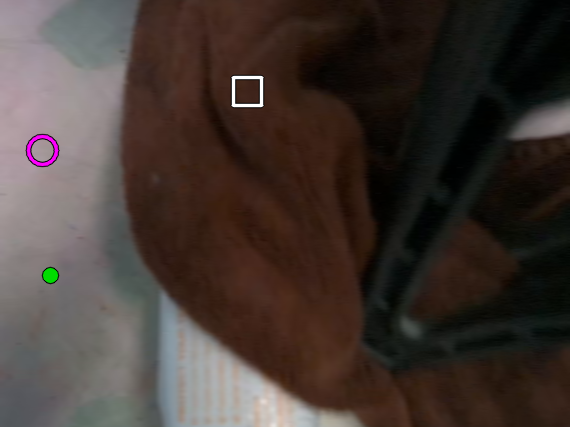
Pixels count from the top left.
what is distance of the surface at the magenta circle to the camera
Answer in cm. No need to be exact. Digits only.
12
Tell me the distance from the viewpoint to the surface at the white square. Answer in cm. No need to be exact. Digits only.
8
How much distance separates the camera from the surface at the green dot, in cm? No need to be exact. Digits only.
11
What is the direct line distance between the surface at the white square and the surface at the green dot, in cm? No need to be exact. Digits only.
7
